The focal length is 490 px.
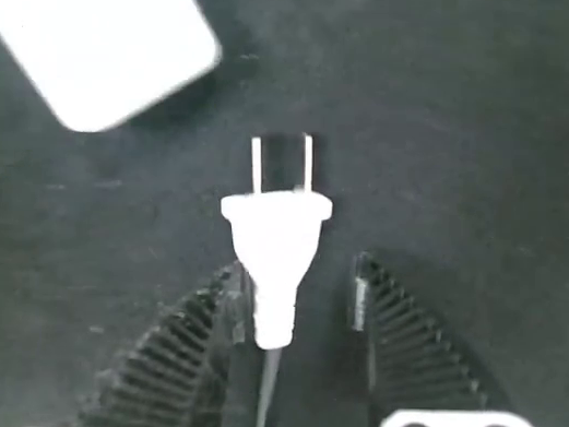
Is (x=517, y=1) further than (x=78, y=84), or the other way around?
(x=517, y=1)

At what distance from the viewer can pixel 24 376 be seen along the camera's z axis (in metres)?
0.125

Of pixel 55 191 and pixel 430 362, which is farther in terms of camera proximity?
pixel 55 191

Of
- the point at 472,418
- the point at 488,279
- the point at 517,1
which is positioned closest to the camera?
the point at 472,418

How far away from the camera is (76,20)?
0.283 feet

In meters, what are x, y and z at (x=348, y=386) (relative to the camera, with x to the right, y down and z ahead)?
(0.018, 0.047, 0.136)

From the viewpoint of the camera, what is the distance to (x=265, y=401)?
13.4 centimetres

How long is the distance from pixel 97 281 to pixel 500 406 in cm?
9.0

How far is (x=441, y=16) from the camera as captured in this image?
0.110 meters

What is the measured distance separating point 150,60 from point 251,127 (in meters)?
0.030

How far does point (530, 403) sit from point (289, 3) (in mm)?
128

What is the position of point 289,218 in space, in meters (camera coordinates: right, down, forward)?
(0.001, 0.001, 0.111)

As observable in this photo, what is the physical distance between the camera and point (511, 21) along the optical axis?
11.2 cm

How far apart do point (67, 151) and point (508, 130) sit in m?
0.102

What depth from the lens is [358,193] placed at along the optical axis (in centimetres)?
12.0

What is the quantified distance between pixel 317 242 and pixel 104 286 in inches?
2.06

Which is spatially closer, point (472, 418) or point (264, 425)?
point (472, 418)

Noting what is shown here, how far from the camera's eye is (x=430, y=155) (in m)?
0.119

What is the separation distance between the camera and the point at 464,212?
12.4 centimetres

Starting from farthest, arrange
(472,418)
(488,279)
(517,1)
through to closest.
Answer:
(488,279)
(517,1)
(472,418)

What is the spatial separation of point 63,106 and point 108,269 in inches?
1.69

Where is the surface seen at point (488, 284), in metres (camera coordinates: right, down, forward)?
(0.054, 0.019, 0.131)

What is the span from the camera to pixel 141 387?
0.289 ft
